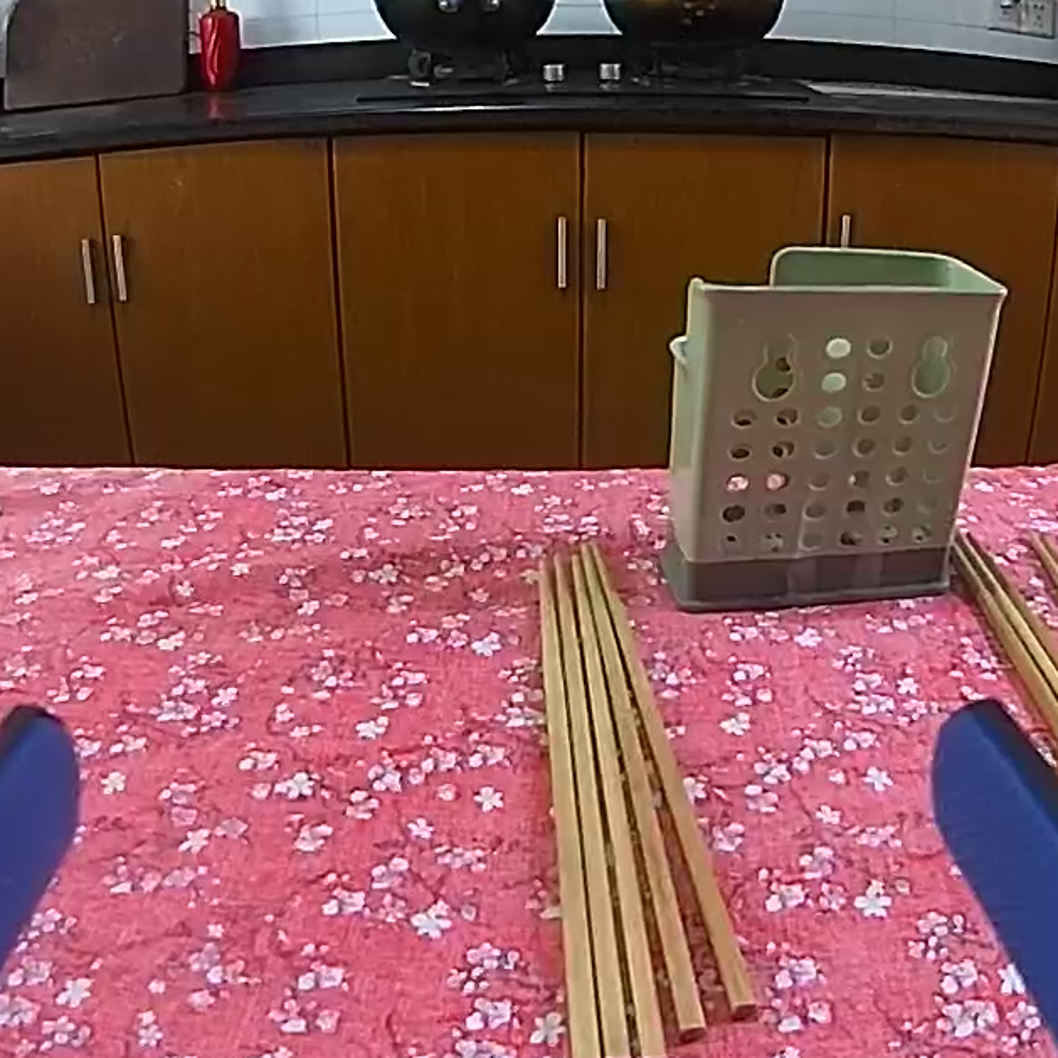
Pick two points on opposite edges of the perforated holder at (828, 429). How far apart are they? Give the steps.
True size ≈ 15.7 cm
Edges: (826, 602), (842, 249)
Size in pixels = √((842 − 826)² + (602 − 249)²) = 353 px
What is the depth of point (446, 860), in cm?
29.9
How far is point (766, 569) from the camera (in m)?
0.43
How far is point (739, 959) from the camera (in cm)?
25.1
